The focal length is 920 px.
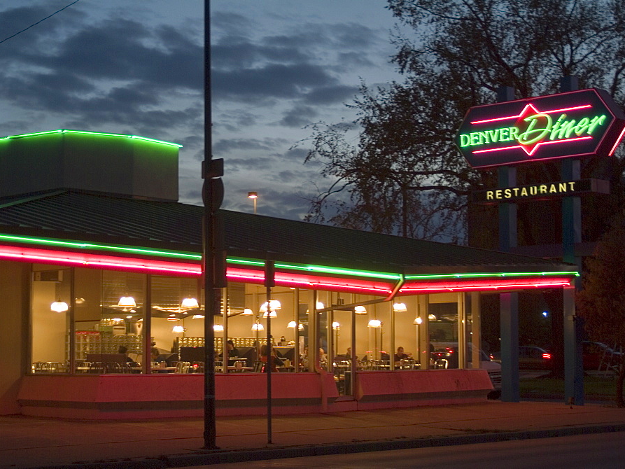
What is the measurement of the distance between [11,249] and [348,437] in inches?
274

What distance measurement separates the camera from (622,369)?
24640mm

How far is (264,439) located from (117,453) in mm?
3130

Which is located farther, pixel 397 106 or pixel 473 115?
pixel 397 106

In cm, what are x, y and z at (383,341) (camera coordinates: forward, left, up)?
(2542, -194, -295)

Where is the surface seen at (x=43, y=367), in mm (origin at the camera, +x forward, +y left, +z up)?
(20258, 5934, -2936)

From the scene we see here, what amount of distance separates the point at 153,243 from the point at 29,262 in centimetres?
285

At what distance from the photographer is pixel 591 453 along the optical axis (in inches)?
593

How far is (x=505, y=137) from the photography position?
26773 millimetres

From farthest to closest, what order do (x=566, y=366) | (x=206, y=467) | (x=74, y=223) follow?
(x=566, y=366) > (x=74, y=223) > (x=206, y=467)

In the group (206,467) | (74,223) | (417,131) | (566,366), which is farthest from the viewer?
(417,131)

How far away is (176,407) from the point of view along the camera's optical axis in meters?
19.8

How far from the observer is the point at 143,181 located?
2504cm

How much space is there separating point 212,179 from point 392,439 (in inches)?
226

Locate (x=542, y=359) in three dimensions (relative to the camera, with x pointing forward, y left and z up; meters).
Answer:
(51.70, -12.84, -6.97)

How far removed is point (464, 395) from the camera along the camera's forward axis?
25.7 metres

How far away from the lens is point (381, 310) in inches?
1019

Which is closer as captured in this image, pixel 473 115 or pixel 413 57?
pixel 473 115

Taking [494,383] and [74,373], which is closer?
[74,373]

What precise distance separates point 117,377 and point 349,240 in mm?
8863

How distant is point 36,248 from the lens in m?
16.7

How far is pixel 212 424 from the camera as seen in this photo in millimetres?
14595

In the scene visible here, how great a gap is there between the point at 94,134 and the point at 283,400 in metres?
8.71
